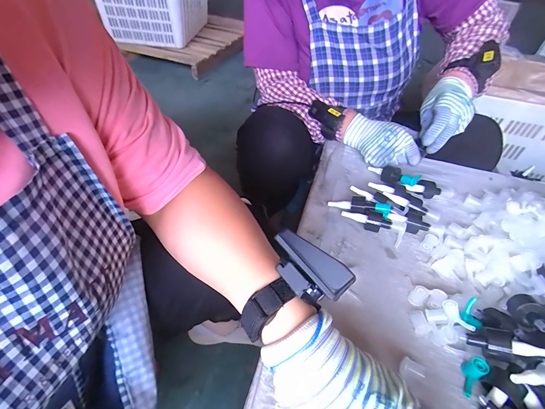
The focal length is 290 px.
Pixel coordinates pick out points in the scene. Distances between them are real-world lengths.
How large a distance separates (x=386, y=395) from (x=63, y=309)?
0.756 feet

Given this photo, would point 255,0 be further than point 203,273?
Yes

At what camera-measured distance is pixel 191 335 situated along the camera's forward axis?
2.172ft

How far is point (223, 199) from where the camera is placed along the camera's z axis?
310 millimetres

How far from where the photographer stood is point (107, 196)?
9.21 inches

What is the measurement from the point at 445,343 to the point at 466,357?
22mm

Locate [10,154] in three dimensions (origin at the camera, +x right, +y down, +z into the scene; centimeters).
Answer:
(-15.8, -3.0, 17.1)

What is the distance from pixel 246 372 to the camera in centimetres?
64.2

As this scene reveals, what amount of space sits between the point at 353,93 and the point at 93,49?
1.611 ft

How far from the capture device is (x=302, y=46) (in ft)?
1.831

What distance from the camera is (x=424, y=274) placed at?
37.4 cm

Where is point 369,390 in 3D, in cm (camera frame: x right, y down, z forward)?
(7.0, 13.4, 20.6)

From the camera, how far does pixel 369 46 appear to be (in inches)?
21.14

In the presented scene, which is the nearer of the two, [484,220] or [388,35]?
[484,220]

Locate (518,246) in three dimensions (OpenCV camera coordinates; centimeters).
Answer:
(32.2, 5.4, 37.3)

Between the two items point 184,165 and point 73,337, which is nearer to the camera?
point 73,337

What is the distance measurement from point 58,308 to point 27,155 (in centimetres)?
9.7

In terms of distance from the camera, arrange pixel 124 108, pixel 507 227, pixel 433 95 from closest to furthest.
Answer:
pixel 124 108
pixel 507 227
pixel 433 95

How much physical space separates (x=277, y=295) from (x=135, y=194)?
0.169m

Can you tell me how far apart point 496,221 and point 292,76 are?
44.1 centimetres

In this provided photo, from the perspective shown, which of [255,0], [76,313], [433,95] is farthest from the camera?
[255,0]

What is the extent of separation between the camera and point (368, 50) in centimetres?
54.4

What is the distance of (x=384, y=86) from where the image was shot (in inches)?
22.82
